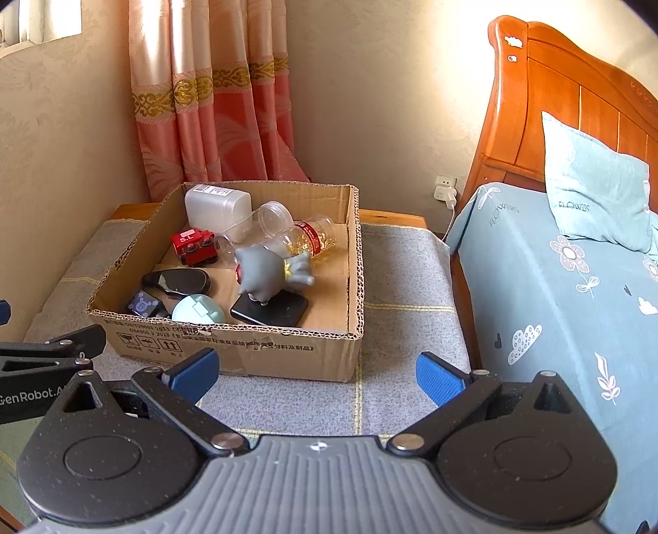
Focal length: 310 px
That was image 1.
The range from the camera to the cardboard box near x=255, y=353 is 9 in.
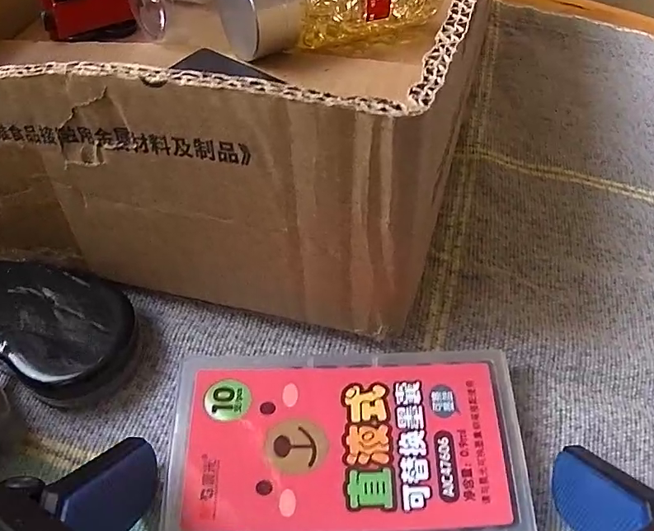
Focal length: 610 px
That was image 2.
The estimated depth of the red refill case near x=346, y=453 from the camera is 6 in.
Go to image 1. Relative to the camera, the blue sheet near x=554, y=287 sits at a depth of 21 in.
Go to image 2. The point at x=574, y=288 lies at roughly 7 in from the camera.
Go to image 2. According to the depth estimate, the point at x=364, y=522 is 5 in from the camera.
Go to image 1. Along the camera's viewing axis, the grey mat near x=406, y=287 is 15 in out.
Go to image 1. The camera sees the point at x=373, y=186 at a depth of 45 in.
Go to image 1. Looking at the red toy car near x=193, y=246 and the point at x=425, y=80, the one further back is the point at x=425, y=80.
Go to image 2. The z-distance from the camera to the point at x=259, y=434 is 6 in.
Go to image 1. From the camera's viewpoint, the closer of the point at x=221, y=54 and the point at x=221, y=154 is the point at x=221, y=54.
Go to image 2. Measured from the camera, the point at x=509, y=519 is 5 in away.
